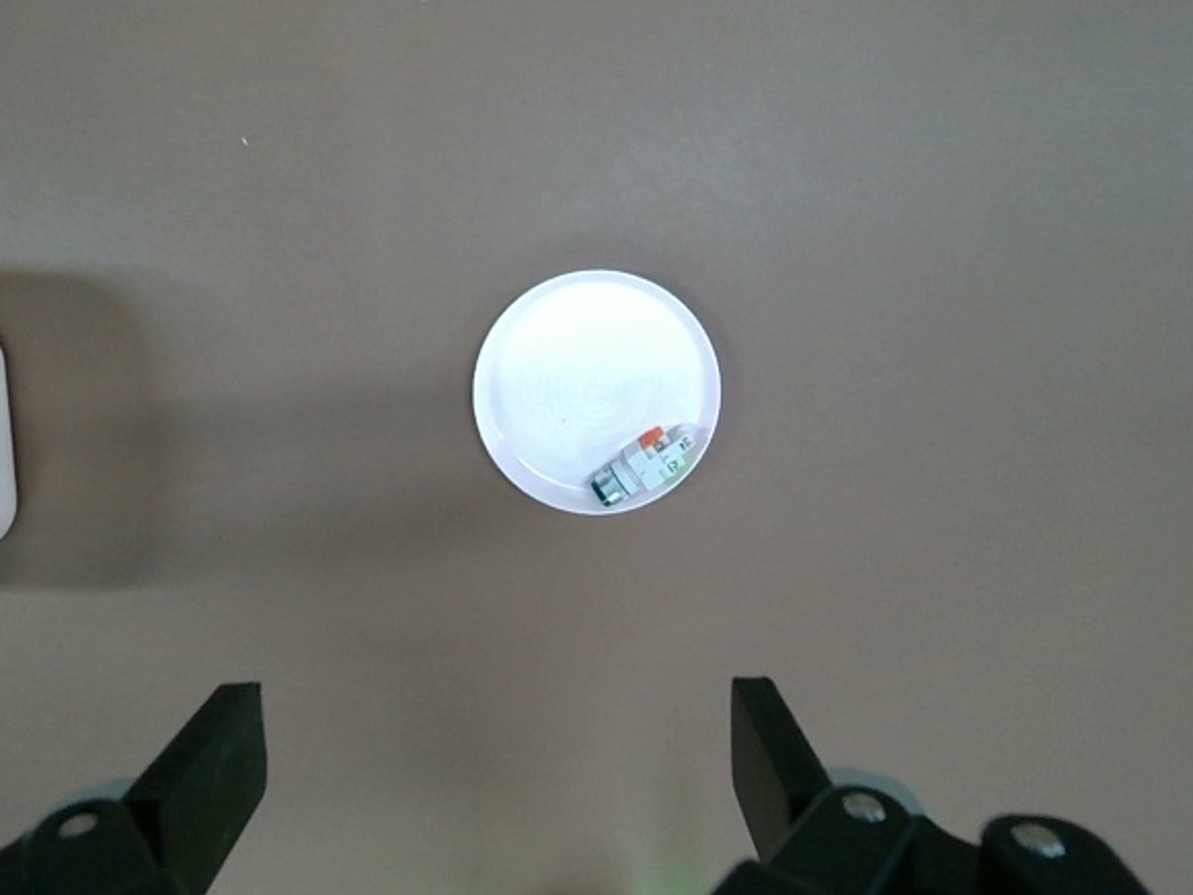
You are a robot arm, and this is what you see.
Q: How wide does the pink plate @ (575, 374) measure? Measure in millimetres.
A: Approx. 186 mm
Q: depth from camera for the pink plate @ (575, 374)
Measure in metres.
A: Approx. 0.606 m
